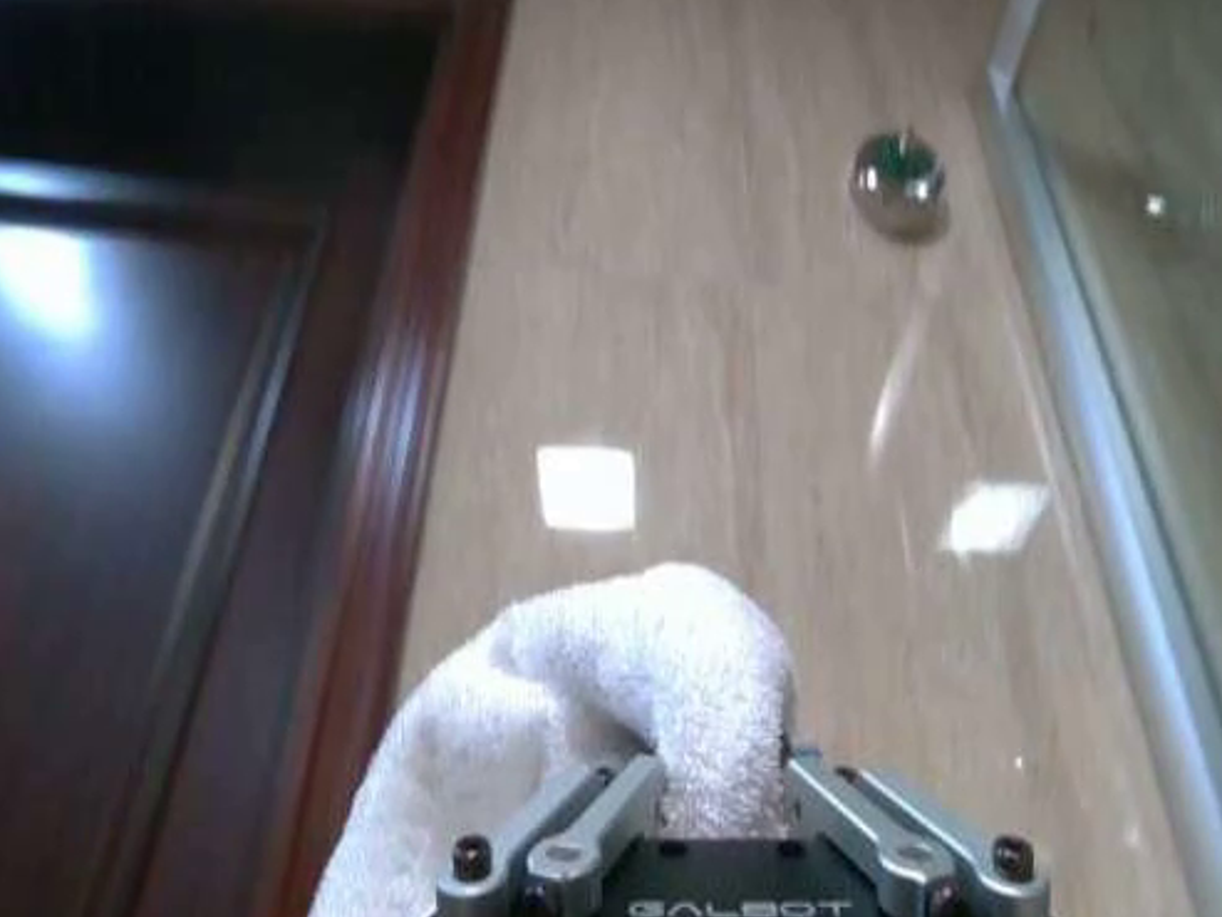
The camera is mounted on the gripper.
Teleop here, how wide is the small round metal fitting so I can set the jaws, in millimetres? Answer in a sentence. A gripper closing on the small round metal fitting needs an opening of about 90 mm.
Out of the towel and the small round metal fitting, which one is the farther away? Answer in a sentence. Ranking the towel and the small round metal fitting by depth, the farther comes out as the small round metal fitting.
